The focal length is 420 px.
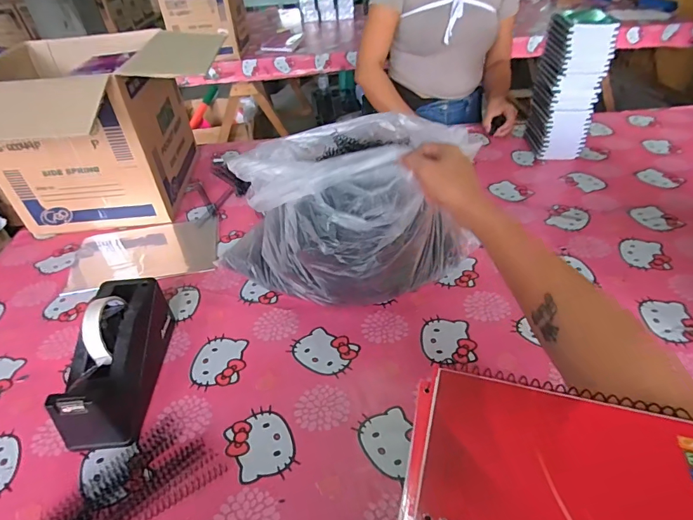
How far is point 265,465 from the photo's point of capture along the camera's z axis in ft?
1.534

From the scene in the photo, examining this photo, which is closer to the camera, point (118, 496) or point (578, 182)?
point (118, 496)

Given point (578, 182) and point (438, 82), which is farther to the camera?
point (438, 82)

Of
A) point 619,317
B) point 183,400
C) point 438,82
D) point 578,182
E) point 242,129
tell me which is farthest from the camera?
point 242,129

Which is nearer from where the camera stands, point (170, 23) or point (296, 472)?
point (296, 472)

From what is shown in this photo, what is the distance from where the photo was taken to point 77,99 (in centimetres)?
86.3

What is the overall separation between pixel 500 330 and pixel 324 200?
1.029ft

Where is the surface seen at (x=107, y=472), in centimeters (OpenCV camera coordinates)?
(-27.0, 24.0, 47.1)

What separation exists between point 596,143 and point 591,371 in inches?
35.53

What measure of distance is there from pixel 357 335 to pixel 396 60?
89.2 cm

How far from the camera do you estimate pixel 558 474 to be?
182 millimetres

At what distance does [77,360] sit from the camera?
49.9 centimetres

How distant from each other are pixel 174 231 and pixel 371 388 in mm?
566

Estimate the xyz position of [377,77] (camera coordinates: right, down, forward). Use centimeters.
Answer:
(8.0, -47.5, 108.5)

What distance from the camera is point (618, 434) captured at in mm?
194

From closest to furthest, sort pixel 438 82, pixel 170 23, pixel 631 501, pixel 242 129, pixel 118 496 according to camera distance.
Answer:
pixel 631 501 → pixel 118 496 → pixel 438 82 → pixel 170 23 → pixel 242 129

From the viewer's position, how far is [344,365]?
564mm

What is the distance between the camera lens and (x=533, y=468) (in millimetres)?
184

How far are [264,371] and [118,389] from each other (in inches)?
6.86

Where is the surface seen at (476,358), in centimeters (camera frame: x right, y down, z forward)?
(17.6, 13.3, 56.2)

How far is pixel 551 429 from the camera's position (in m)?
0.196

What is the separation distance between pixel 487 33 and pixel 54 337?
1222 mm

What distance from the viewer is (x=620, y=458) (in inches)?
7.35
